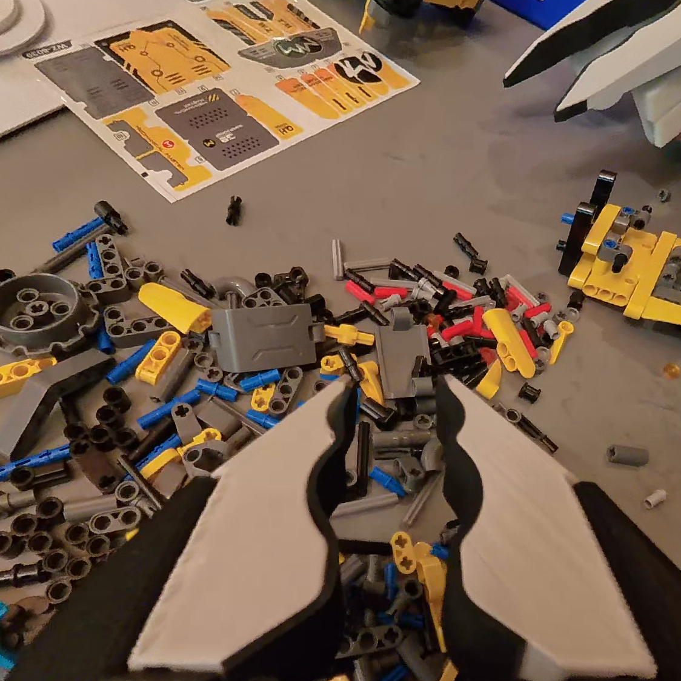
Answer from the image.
Compute the depth of the spot at pixel (577, 411) in camera coordinates.
A. 5.2 cm
B. 10.5 cm
C. 43.2 cm
D. 21.3 cm
D
Would you say the spot at pixel (526, 273) is behind the spot at pixel (138, 500), depth-wise, from the camera's view?
A. No
B. Yes
B
Determine whether the spot at pixel (70, 135) is located at a distance greater than 14 cm from the camera.
A. Yes
B. No
A
Report the point-to-point distance between the spot at pixel (526, 273) and the spot at pixel (15, 541).
A. 24.8 cm
B. 13.1 cm
A
which of the spot at pixel (15, 541) and the spot at pixel (166, 187) does the camera see from farther away
A. the spot at pixel (15, 541)
B. the spot at pixel (166, 187)
B
